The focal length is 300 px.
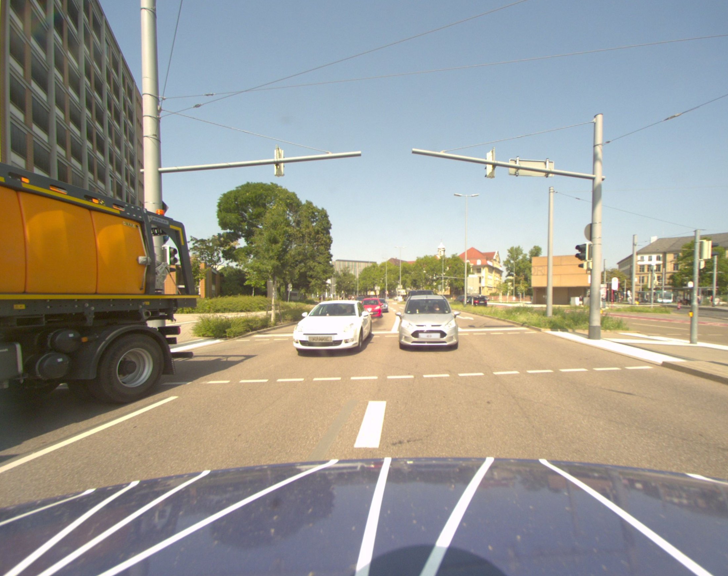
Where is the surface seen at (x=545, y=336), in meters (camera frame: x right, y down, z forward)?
(7.09, 1.86, 11.06)

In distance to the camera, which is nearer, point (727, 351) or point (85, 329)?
point (85, 329)

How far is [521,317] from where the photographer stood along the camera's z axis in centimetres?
1616

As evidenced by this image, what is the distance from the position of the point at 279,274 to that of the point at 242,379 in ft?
37.8

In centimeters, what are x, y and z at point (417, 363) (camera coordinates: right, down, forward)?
(138, 189, 735)

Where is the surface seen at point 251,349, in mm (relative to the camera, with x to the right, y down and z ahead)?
(-3700, 2074, 10351)

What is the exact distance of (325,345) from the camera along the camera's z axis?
764 cm

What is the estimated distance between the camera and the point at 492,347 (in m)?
9.14

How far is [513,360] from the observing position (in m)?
7.25

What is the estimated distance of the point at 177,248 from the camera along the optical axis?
6081 mm

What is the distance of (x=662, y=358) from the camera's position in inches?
268

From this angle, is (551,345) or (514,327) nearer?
(551,345)

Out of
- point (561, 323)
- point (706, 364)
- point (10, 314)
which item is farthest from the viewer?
point (561, 323)

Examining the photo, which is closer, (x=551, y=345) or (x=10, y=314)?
(x=10, y=314)

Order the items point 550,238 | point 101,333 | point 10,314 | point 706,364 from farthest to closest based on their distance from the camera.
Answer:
point 550,238
point 706,364
point 101,333
point 10,314

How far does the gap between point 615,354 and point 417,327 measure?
5257 mm

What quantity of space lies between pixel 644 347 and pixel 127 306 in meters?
12.8

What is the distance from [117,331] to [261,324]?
976 centimetres

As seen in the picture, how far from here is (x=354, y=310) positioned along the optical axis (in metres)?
9.44

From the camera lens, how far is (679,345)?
8786 mm

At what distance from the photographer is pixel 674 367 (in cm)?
589

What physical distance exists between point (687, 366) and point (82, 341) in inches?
442

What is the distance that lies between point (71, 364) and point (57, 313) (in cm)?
74
